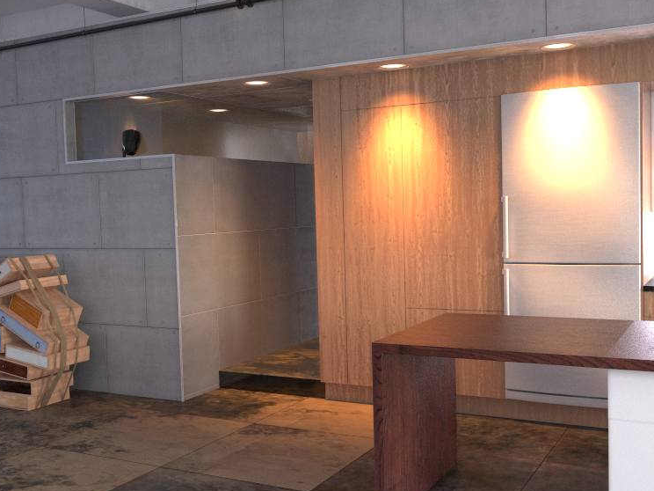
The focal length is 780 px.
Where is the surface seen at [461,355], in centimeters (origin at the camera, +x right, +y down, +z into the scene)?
(64, 53, 372)

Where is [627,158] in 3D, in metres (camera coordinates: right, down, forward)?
(2.06, -0.59, 5.38)

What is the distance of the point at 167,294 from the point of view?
22.2 feet

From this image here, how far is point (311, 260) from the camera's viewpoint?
881cm

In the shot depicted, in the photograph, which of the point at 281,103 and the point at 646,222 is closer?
the point at 646,222

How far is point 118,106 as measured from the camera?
7040 mm

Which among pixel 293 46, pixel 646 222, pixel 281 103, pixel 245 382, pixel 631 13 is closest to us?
pixel 631 13

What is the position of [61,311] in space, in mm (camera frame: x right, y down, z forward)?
(-2308, 568, 6717)

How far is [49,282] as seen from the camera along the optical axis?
22.2 feet

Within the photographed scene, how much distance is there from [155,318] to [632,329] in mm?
4149

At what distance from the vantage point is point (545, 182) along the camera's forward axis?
18.4 ft

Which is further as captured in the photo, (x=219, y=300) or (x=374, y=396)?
(x=219, y=300)

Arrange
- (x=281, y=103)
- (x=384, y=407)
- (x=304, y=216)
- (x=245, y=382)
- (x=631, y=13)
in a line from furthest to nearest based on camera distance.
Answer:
(x=304, y=216)
(x=281, y=103)
(x=245, y=382)
(x=631, y=13)
(x=384, y=407)

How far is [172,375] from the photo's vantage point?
679cm

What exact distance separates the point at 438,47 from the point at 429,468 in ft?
9.39

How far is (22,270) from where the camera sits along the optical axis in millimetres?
6619

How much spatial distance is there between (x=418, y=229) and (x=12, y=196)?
4089 mm

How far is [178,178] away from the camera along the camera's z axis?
264 inches

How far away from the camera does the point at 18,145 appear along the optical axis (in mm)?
7517

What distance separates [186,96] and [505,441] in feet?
13.4

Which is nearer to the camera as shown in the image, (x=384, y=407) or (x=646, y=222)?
(x=384, y=407)

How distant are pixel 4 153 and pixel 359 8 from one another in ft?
13.0

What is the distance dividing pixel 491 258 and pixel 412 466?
211 centimetres
